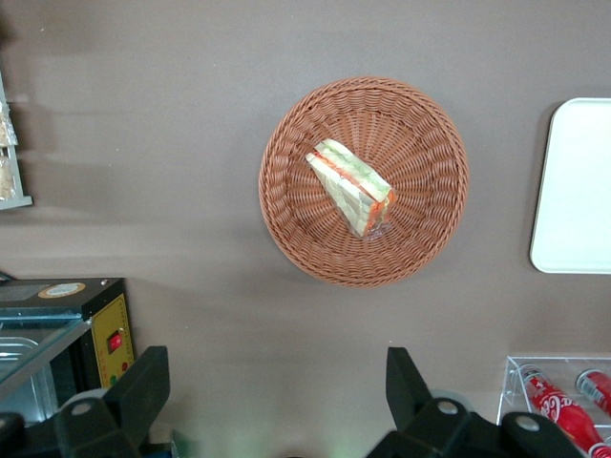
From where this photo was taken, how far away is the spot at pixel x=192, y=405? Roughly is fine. approx. 66 cm
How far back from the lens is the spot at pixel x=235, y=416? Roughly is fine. approx. 67 cm
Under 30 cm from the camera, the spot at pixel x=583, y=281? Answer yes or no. no
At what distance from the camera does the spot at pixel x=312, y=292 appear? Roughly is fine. approx. 61 cm
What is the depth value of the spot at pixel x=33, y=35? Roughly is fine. approx. 53 cm
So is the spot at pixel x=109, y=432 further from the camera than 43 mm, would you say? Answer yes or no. yes
